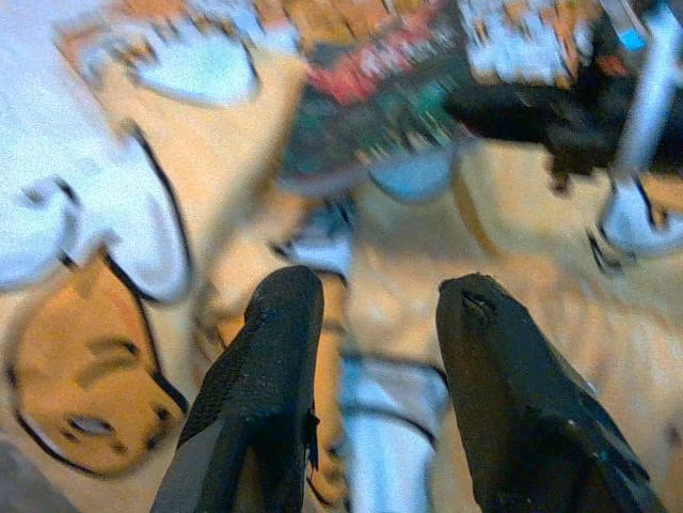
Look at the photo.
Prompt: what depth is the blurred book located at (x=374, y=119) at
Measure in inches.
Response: 12.0 inches

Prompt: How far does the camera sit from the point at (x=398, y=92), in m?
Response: 0.307 metres

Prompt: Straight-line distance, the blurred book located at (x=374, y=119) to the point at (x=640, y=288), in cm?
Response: 23.6 centimetres

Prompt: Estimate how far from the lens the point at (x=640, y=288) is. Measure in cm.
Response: 32.5 centimetres

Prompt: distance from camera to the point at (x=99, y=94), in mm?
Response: 456 millimetres

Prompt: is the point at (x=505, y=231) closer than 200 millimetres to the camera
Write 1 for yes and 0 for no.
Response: 0

